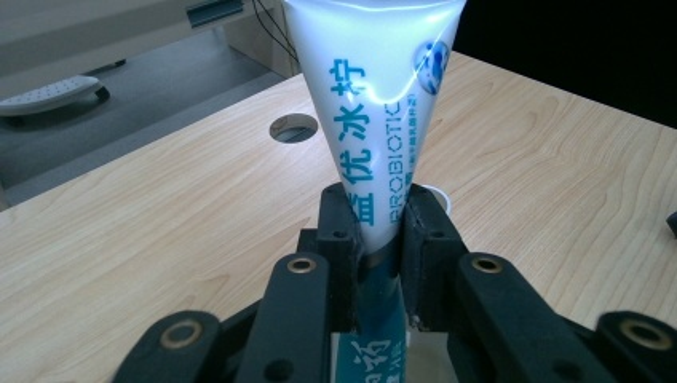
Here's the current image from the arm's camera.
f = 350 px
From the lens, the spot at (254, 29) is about 1619 millimeters away.
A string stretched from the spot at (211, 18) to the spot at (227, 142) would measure 1151 millimeters.
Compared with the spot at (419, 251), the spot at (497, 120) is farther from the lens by 264 millimeters.
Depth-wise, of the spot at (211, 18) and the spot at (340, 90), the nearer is the spot at (340, 90).
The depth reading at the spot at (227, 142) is 340 millimeters.
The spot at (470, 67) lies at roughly 418 millimeters from the camera.
